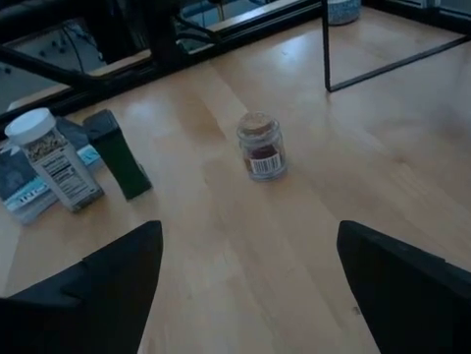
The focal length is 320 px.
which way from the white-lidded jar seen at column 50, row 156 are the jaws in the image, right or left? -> right
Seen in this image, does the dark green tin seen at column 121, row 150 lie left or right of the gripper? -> left
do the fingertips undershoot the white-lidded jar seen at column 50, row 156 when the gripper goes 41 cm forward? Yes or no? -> no
